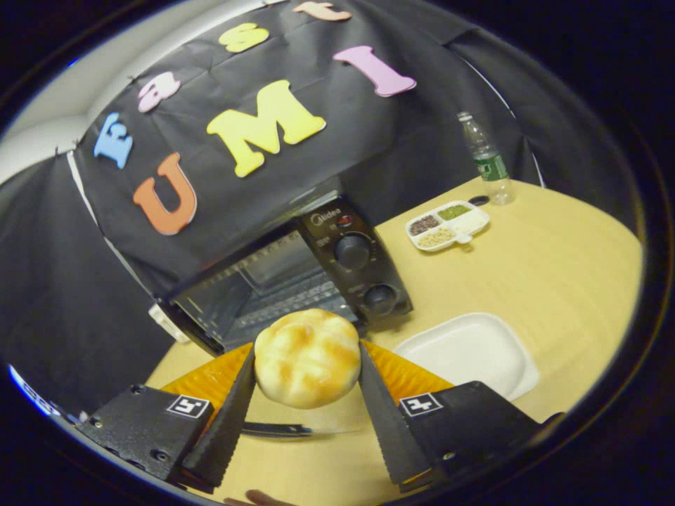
Operator: what is distance of the oven @ (289, 280) to the camera
[cm] Tell me briefly.
Robot: Around 47.1 centimetres.
Operator: As seen in the photo, which lies farther from the camera: the bun @ (307, 357) or point (277, 301)? Answer in a sentence.
Robot: That would be point (277, 301).
Operator: Point (177, 119) or point (289, 285), which one's closer? Answer in a sentence.
Robot: Point (289, 285) is the nearer one.
Operator: Next: depth of point (183, 183) minus depth of point (446, 123). [cm] Tell me briefly.
Robot: 8.6 centimetres more distance.
